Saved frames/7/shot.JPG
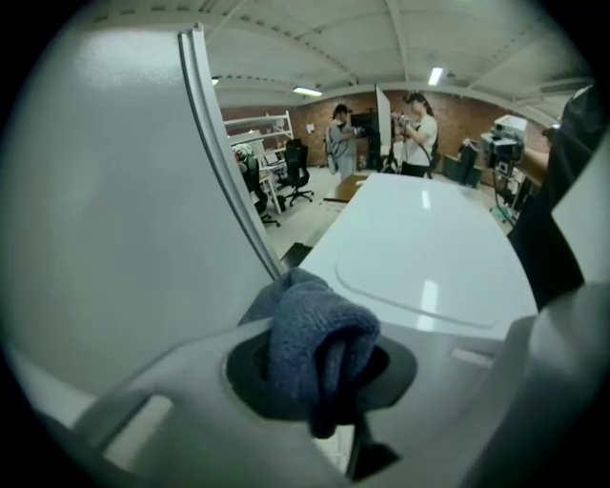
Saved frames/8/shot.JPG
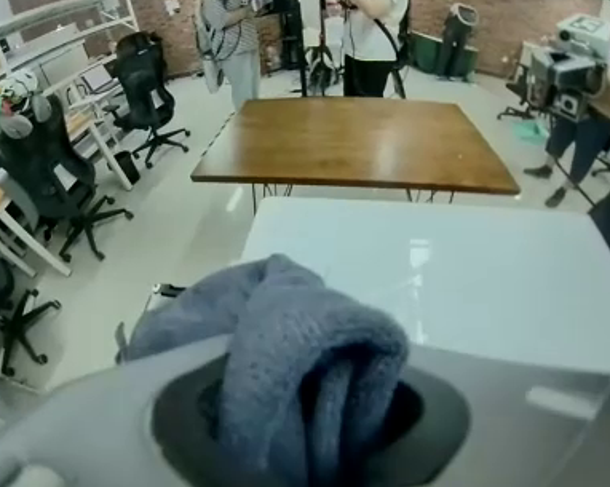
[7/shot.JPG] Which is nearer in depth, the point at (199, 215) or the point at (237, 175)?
The point at (199, 215).

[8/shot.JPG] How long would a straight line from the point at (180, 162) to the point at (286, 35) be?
3.026 m.

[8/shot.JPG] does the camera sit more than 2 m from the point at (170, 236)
No.

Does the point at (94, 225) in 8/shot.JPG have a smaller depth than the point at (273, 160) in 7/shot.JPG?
Yes.

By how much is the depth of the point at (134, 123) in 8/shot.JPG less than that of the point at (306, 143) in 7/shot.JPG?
3.138 m.

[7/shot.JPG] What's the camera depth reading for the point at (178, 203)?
0.192 m.

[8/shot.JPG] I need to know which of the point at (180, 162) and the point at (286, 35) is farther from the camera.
The point at (286, 35).

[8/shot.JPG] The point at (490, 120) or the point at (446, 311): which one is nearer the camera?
The point at (446, 311).

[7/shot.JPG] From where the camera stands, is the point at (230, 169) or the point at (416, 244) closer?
The point at (416, 244).

